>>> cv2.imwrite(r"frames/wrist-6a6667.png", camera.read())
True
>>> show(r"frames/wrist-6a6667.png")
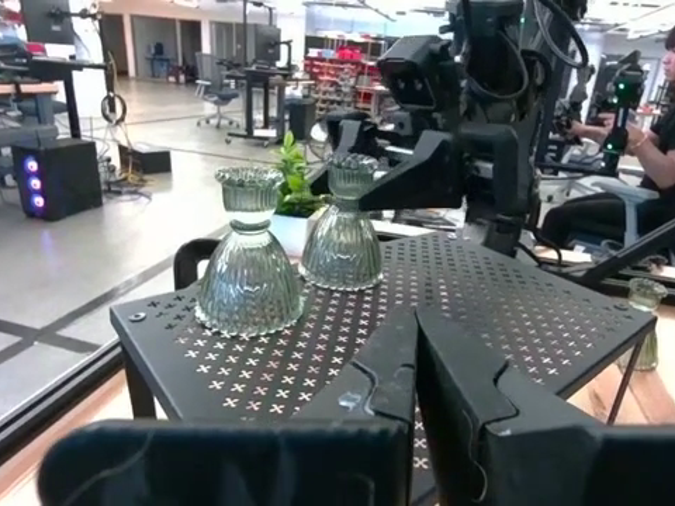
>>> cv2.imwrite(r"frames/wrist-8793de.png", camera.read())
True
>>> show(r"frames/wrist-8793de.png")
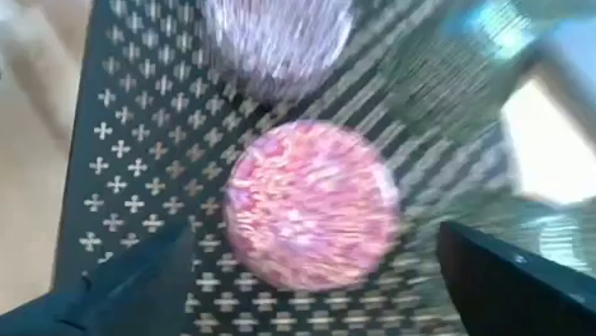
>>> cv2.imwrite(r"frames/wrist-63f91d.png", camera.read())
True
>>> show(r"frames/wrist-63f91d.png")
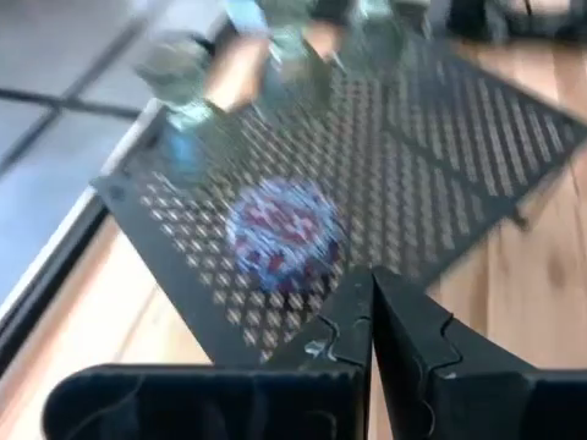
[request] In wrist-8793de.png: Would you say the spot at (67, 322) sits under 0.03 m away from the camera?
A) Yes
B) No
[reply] B
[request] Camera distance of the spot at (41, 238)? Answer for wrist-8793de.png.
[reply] 0.3 m
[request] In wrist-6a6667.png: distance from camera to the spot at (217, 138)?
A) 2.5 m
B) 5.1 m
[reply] B
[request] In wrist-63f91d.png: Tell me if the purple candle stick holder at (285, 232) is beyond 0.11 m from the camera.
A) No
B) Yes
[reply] B
